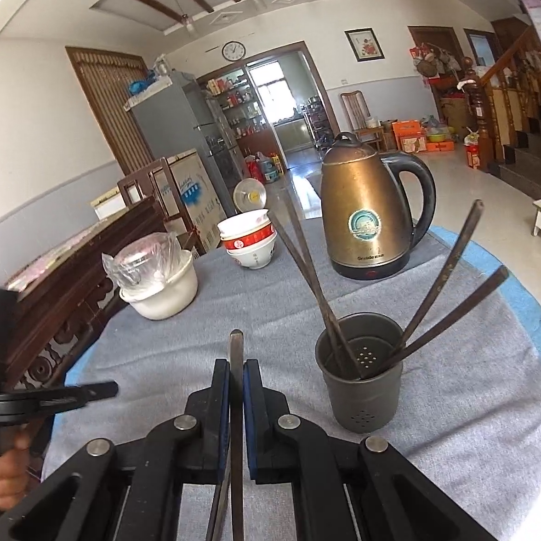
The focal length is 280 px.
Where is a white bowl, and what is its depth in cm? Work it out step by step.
Location: (180, 288)
Edge pixels: (135, 309), (195, 271)
Apparent size = sqrt((195 - 135)^2 + (309 - 271)^2) = 71 px
True size: about 15.2 cm
Distance = focal length * true size / apparent size = 280 * 15.2 / 71 = 59.9 cm
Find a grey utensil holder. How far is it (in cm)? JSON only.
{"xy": [364, 406], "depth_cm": 21.4}
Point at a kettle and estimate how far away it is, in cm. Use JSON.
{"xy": [372, 234], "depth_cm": 39.3}
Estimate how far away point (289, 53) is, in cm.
310.9
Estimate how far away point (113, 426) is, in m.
0.385
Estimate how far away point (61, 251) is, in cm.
82.5
